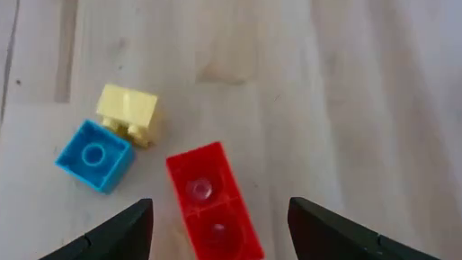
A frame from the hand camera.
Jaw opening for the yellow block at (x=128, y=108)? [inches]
I'd estimate 1.3in.
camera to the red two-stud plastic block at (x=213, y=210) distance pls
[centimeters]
Depth: 14.5cm.
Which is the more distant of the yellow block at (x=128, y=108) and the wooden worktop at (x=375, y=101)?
Farther: the wooden worktop
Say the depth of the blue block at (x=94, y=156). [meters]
Looks like 0.170m.
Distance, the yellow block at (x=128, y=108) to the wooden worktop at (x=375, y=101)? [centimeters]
They're about 16.9cm apart.
